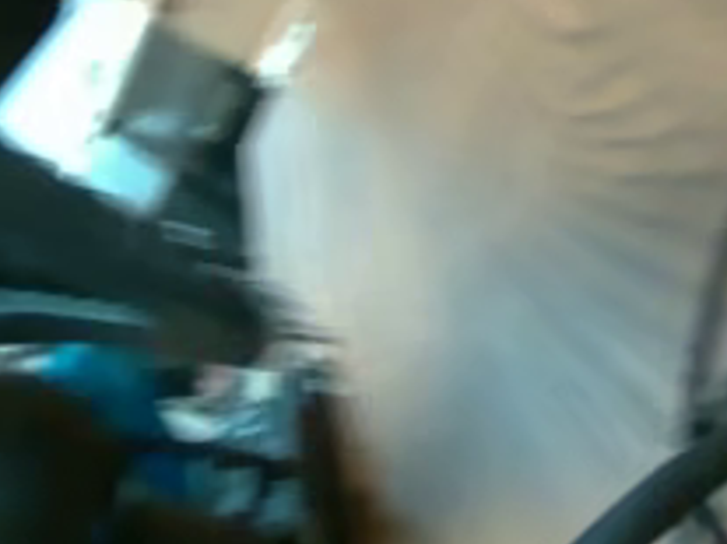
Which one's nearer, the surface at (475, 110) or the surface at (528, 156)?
The nearer one is the surface at (528, 156).
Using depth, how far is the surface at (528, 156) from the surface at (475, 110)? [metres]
0.07 meters
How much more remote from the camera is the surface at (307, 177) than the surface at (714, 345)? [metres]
About 0.43 meters.
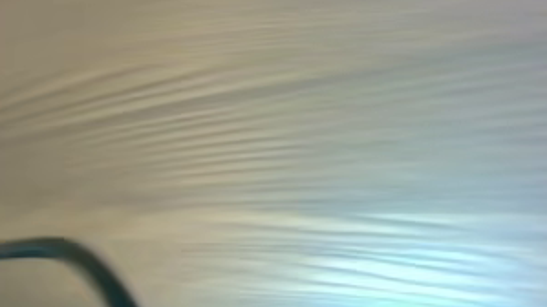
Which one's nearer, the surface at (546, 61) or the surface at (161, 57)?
The nearer one is the surface at (546, 61).
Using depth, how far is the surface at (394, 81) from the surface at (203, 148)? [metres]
0.14 meters
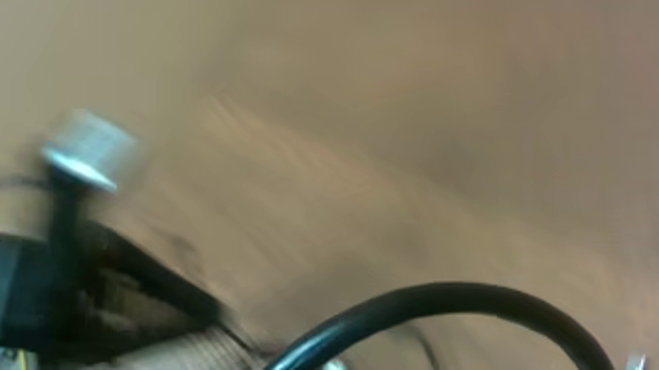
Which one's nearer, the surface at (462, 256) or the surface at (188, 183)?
The nearer one is the surface at (462, 256).
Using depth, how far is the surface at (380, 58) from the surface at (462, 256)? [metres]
0.28 meters
